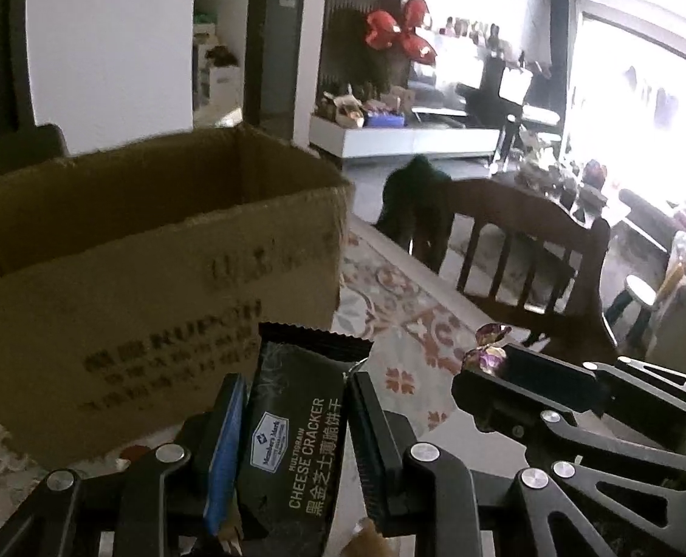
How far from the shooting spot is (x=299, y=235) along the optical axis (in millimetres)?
192

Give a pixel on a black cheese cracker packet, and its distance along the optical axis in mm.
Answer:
(293, 459), 99 mm

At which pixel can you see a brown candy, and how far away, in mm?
[370, 551], 169 mm

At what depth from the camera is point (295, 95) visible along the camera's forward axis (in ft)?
8.386

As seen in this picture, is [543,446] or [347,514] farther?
[347,514]

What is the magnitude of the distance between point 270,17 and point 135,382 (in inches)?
132.18

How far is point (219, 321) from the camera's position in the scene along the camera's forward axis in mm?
190

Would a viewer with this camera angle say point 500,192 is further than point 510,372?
Yes

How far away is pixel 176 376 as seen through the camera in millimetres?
192

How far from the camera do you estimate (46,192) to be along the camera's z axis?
19.8cm

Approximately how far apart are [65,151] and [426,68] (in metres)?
2.902

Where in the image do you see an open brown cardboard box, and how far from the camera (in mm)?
[135,276], 141 mm

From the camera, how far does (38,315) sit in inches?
4.60

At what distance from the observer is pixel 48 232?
213 mm

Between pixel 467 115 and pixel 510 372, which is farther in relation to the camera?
pixel 467 115

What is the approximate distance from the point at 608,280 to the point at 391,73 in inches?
82.00

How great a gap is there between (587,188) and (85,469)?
2.613m

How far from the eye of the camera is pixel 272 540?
82 mm

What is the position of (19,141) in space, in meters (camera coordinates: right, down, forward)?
(-0.532, -0.242, 0.418)

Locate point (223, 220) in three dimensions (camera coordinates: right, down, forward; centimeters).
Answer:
(-5.2, -2.6, 15.6)
